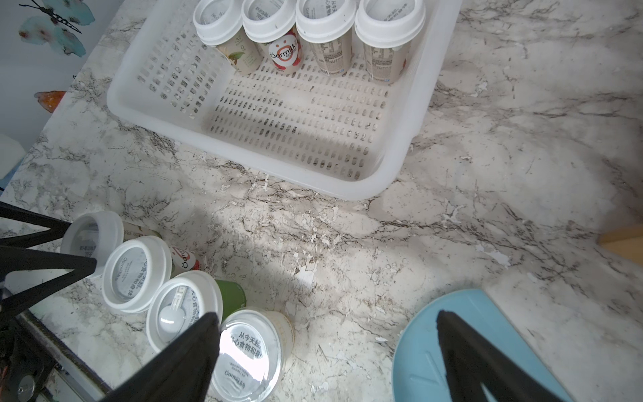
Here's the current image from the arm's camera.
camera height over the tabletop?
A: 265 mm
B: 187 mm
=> A
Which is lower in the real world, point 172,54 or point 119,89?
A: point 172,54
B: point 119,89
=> A
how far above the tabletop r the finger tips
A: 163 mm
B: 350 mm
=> A
